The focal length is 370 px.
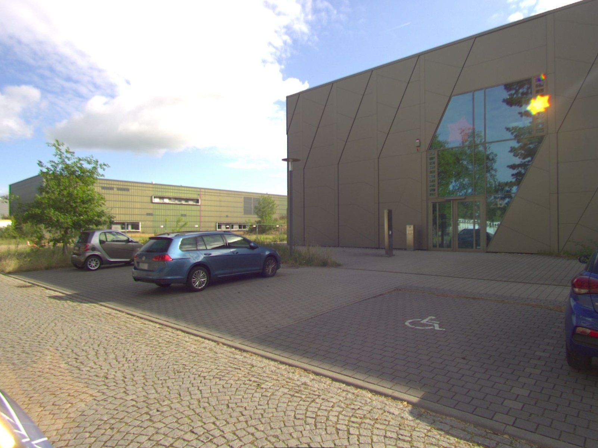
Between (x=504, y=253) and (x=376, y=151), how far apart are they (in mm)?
8238

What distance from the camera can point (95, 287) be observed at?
419 inches

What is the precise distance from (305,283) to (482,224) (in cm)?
1080

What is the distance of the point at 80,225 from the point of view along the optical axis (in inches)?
690

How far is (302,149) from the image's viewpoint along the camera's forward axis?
24205mm

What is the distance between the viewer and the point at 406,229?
1842cm

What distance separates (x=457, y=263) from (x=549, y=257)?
4.01 metres

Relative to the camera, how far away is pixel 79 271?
14476 millimetres

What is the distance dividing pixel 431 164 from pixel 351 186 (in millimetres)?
4832

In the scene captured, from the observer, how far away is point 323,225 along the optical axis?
22970 millimetres

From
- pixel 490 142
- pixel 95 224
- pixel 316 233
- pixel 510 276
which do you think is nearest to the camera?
pixel 510 276

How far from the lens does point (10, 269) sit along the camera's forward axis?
14762 millimetres

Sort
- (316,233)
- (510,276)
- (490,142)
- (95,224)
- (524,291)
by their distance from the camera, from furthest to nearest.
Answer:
1. (316,233)
2. (95,224)
3. (490,142)
4. (510,276)
5. (524,291)

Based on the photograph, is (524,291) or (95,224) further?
(95,224)

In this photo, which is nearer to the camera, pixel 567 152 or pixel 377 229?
pixel 567 152

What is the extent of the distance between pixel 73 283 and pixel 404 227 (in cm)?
1481

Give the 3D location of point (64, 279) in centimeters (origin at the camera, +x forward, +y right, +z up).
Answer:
(1247, -773, -179)

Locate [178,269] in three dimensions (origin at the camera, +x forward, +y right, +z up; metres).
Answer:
(8.98, -2.86, -1.05)

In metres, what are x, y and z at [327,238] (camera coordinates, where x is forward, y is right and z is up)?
(22.75, 1.77, -0.84)

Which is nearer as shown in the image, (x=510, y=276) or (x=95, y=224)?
(x=510, y=276)

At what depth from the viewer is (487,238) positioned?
16.8 metres

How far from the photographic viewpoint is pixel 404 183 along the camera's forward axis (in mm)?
19445

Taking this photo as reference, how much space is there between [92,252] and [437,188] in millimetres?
15508
